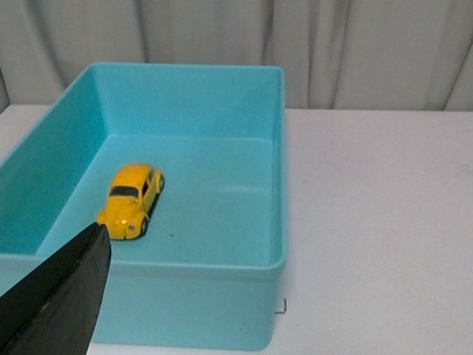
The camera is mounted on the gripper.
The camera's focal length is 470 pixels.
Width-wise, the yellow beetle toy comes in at four centimetres.
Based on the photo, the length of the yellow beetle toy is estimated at eight centimetres.
